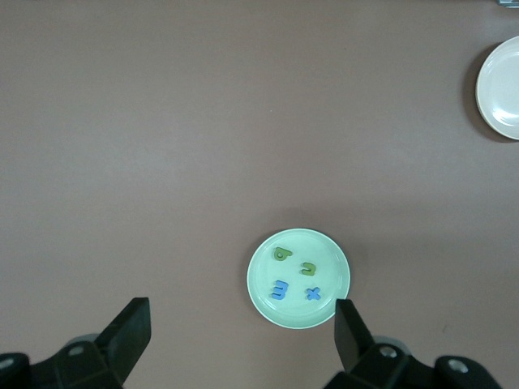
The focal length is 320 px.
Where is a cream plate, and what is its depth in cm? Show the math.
Pixel: (503, 77)
Edge pixels: (497, 47), (497, 131)
Apparent size = 131 - 47 = 84 px
True size ≈ 16.0 cm
Depth = focal length · true size / apparent size = 320 · 16.0 / 84 = 61.0 cm
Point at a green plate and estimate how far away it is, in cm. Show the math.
Pixel: (334, 275)
Edge pixels: (268, 319), (327, 237)
Apparent size = √((327 - 268)² + (319 - 237)²) = 101 px
True size ≈ 20.0 cm
Depth = focal length · true size / apparent size = 320 · 20.0 / 101 = 63.4 cm
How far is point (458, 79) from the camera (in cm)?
61.9
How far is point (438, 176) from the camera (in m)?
0.629
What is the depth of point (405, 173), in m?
0.627
